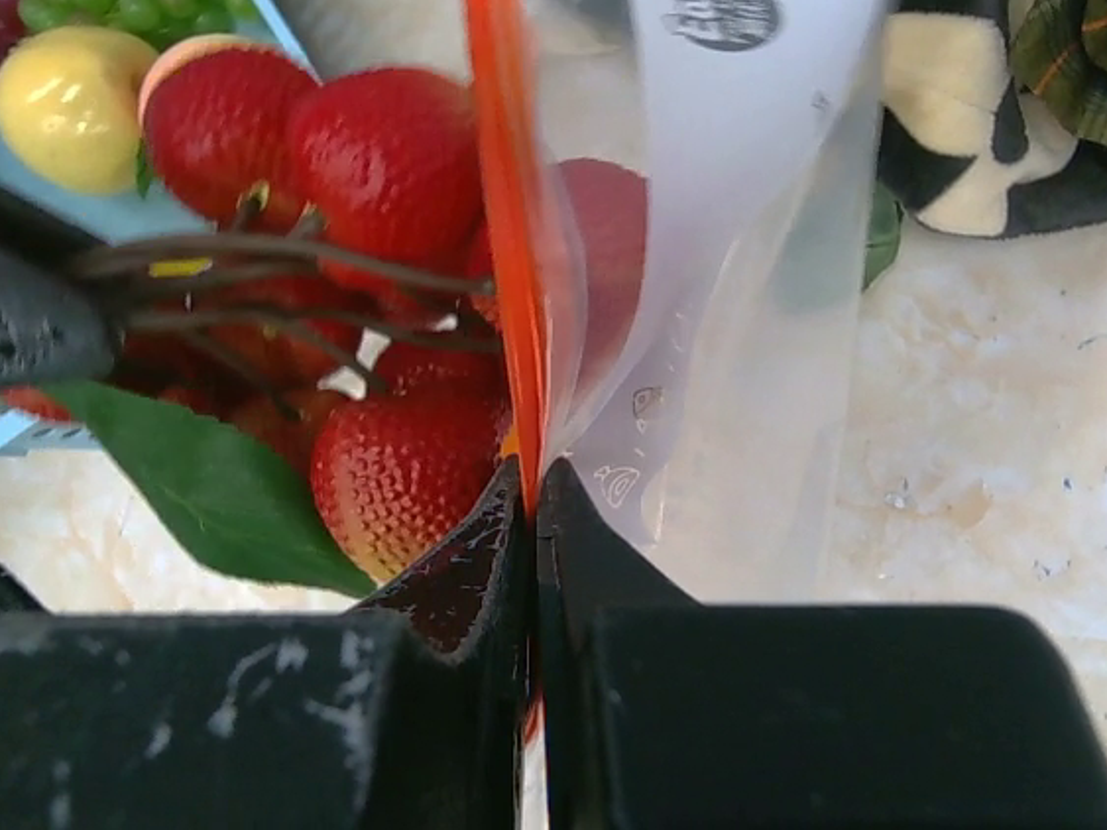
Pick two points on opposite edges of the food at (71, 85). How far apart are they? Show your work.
True span ≈ 7.1 cm
Opposite edges: (55, 182), (81, 27)
Span in the image = √((81 - 55)² + (182 - 27)²) = 157 px
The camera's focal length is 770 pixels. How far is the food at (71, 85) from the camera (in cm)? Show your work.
Depth = focal length × true span / span in the image = 770 × 7.1 / 157 = 34.8 cm
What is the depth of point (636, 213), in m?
0.135
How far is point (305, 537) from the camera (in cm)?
14.5
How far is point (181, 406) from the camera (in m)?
0.131
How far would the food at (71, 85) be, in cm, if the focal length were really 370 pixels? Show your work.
Depth = focal length × true span / span in the image = 370 × 7.1 / 157 = 16.7 cm
